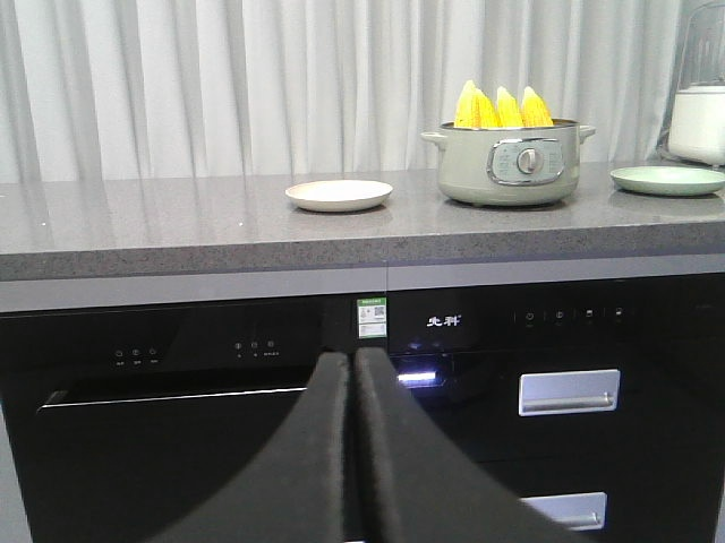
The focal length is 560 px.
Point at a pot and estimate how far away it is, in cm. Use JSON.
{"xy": [489, 166], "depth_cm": 91.2}
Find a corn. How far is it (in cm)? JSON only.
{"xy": [535, 112], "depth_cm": 103.0}
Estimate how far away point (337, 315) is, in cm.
84.6
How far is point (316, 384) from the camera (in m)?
0.102
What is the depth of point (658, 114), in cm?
141.4
